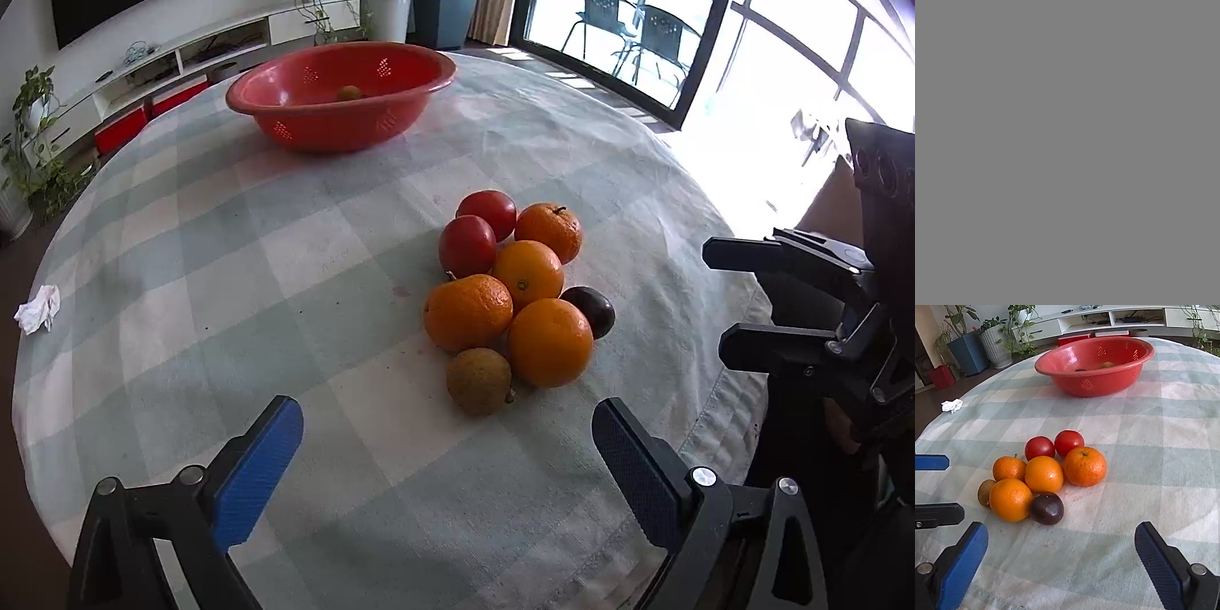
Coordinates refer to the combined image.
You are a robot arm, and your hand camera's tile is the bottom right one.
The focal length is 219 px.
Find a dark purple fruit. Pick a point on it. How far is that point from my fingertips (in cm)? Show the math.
Where the fingertips would meet: at (1061, 526), depth: about 12.9 cm
Dark purple fruit: at (1047, 508), depth: about 17.4 cm
Forward = object depth - fingertip depth = 17.4 - 12.9 = 4.5 cm
Right of the fingertips: about -1.1 cm
Down from the fingertips: about -0.2 cm
Distance = sqrt(forward^2 + right^2 + down^2) = sqrt(4.5^2 + (-1.1)^2 + (-0.2)^2) = 4.6 cm
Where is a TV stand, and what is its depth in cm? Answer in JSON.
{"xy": [1130, 316], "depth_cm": 168.2}
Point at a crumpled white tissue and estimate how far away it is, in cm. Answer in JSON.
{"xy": [952, 406], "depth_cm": 42.2}
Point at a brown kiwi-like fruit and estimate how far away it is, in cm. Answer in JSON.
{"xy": [987, 492], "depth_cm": 20.2}
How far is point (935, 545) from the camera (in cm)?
19.0
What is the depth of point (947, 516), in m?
0.149
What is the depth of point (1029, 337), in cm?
190.9
